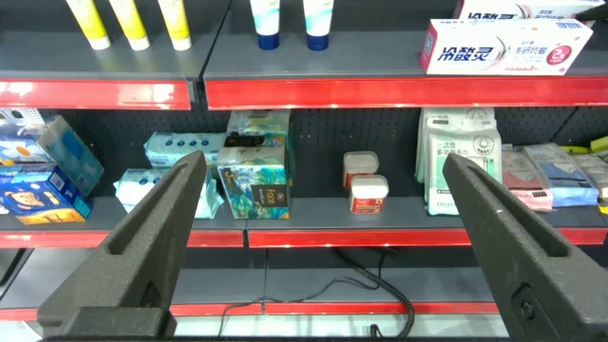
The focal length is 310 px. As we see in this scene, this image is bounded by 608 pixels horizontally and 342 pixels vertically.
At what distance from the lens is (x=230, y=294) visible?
95.8 centimetres

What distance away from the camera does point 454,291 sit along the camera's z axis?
0.987 meters

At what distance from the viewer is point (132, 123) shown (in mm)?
785

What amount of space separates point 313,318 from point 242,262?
0.296 m

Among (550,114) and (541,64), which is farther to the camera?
(550,114)

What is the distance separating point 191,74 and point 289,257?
744 millimetres

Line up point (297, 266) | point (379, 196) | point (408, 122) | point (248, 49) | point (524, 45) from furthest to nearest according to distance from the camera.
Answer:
point (297, 266), point (408, 122), point (379, 196), point (248, 49), point (524, 45)

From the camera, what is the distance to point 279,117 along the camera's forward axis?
0.700 meters

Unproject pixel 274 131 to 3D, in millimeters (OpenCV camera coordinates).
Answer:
(-65, -92, 661)

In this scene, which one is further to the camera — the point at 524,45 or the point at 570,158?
the point at 570,158

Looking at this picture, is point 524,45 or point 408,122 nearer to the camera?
point 524,45

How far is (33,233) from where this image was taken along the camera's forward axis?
71.7 cm

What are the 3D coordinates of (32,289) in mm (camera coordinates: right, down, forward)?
(-933, 394, 1053)

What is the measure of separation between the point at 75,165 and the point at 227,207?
380mm

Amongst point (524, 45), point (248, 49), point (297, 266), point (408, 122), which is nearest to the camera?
point (524, 45)

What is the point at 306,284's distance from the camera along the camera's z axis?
984mm

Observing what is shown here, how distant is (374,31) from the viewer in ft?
1.697

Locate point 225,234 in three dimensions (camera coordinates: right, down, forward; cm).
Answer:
(-17.9, 13.5, 70.0)

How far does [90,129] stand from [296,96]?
2.127 ft

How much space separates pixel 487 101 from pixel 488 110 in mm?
368

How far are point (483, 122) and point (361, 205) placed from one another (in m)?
0.361

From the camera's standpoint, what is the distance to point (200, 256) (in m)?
1.029

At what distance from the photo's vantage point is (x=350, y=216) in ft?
2.407
